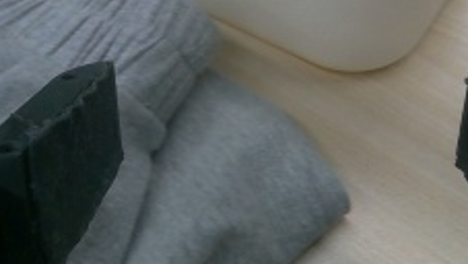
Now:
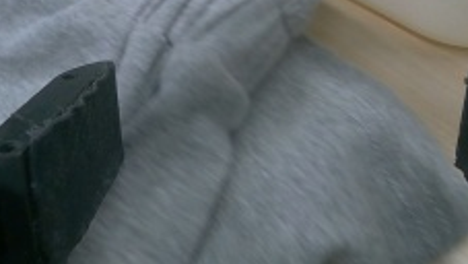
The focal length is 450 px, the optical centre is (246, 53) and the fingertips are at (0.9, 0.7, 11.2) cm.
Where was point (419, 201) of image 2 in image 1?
[296, 192]
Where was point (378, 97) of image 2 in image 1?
[267, 116]
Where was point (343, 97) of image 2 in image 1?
[240, 118]
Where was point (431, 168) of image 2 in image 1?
[308, 166]
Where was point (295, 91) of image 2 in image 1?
[206, 118]
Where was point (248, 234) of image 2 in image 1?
[160, 229]
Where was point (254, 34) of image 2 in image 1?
[158, 72]
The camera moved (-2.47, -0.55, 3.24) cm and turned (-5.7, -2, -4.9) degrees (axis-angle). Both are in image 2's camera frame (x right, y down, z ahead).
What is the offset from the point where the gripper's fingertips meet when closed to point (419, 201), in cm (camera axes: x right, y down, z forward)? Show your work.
Match in image 1: (296, 192)
Lens distortion: small
With the camera's turn undone = (296, 192) rotated by (5.7, 2, 4.9) degrees = (301, 149)
Shift in x = 301 - 419 = -118 px
Pixels from centre = 301 - 246 = 55 px
Depth = (focal length * move right - pixels from centre * move ahead) / shift = (450 * (-2.47) - 55 * 3.24) / (-118) = (-1111.5 - 178.2) / (-118) = -1289.7 / (-118) = 10.9 cm
Right of the camera = (x - centre x) * depth / focal length = (419 - 246) * 10.9 / 450 = 4.2 cm
Down from the camera = (y - centre y) * depth / focal length = (201 - 53) * 10.9 / 450 = 3.6 cm
From the fingertips = (right, down, depth) - fingertips = (4.2, 3.6, 10.9) - (0.9, 0.7, 11.2) = (3.3, 2.9, -0.3) cm
Between the fingers? no
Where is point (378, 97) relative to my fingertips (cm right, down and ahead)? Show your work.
Match in image 1: (267, 116)
Lens distortion: small
With the camera's turn undone = (267, 116) rotated by (5.7, 2, 4.9) degrees = (279, 73)
Shift in x = 279 - 378 = -99 px
Pixels from centre = 279 - 246 = 33 px
Depth = (focal length * move right - pixels from centre * move ahead) / shift = (450 * (-2.47) - 33 * 3.24) / (-99) = (-1111.5 - 106.92) / (-99) = -1218.42 / (-99) = 12.3 cm
Right of the camera = (x - centre x) * depth / focal length = (378 - 246) * 12.3 / 450 = 3.6 cm
Down from the camera = (y - centre y) * depth / focal length = (97 - 53) * 12.3 / 450 = 1.2 cm
From the fingertips = (right, down, depth) - fingertips = (3.6, 1.2, 12.3) - (0.9, 0.7, 11.2) = (2.7, 0.5, 1.1) cm
Between the fingers? maybe
